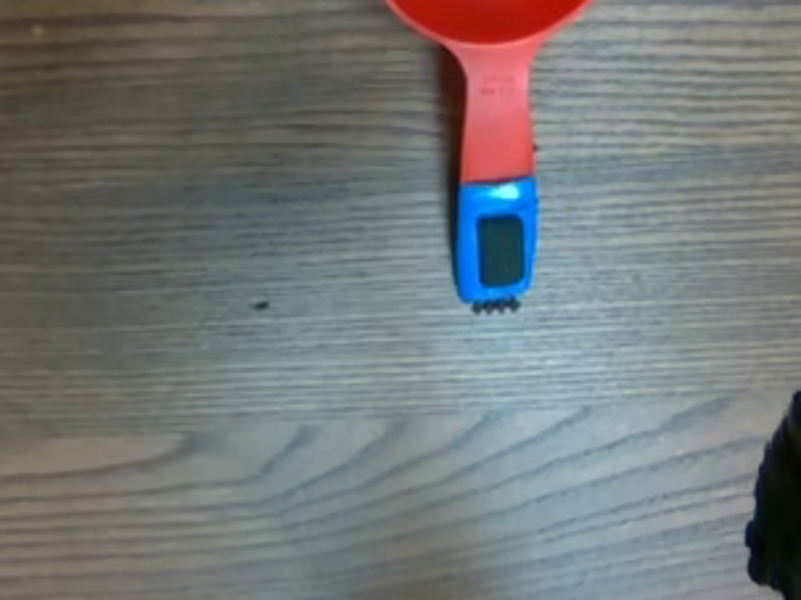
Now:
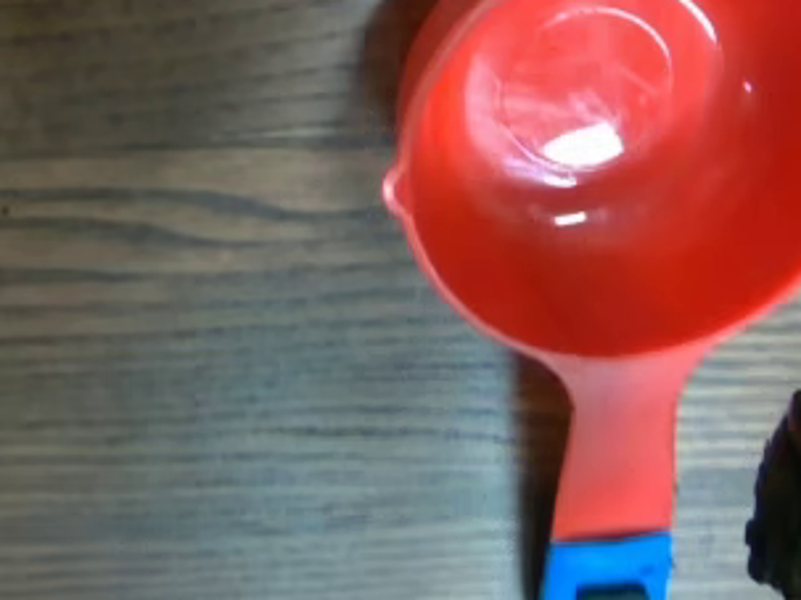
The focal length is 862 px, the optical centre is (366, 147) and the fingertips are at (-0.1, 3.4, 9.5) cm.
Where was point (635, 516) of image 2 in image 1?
[510, 166]
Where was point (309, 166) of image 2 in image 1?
out of view
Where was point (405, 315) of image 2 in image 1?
[370, 46]
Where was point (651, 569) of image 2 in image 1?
[524, 205]
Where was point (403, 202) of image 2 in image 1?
out of view
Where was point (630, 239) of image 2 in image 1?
out of view
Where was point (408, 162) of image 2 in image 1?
out of view
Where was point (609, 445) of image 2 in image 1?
[491, 110]
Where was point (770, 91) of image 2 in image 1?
out of view
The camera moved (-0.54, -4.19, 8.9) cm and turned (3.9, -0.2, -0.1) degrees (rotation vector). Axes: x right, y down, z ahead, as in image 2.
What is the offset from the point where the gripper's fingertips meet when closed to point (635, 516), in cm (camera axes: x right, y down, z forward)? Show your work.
Same point in image 1: (510, 166)
Lens distortion: small
Without the rotation = (510, 166) rotated by (-3.9, 0.2, 0.1) degrees = (514, 225)
Parallax in y = 225 - 516 = -291 px
Pixels from centre = 225 - 147 = 78 px
Depth = (focal length * move down - pixels from centre * move ahead) / parallax = (862 * (-4.19) - 78 * 8.9) / (-291) = (-3611.78 - 694.2) / (-291) = -4305.98 / (-291) = 14.8 cm
Right of the camera = (x - centre x) * depth / focal length = (635 - 366) * 14.8 / 862 = 4.6 cm
Down from the camera = (y - centre y) * depth / focal length = (516 - 147) * 14.8 / 862 = 6.3 cm
Offset = (right, down, depth) - fingertips = (4.6, 6.3, 14.8) - (-0.1, 3.4, 9.5) = (4.7, 2.9, 5.3) cm
If I closed now, would that point be between the fingertips? no
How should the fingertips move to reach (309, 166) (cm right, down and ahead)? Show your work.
Same point in image 1: out of view, so can't triangulate
Depth by eye ≈ 14.5 cm
Right of the camera = (x - centre x) * depth / focal length = (309 - 366) * 14.5 / 862 = -1.0 cm
Down from the camera = (y - centre y) * depth / focal length = (166 - 147) * 14.5 / 862 = 0.3 cm
Offset = (right, down, depth) - fingertips = (-1.0, 0.3, 14.5) - (-0.1, 3.4, 9.5) = (-0.9, -3.1, 5.0) cm
If I closed now, would that point be between the fingertips? no
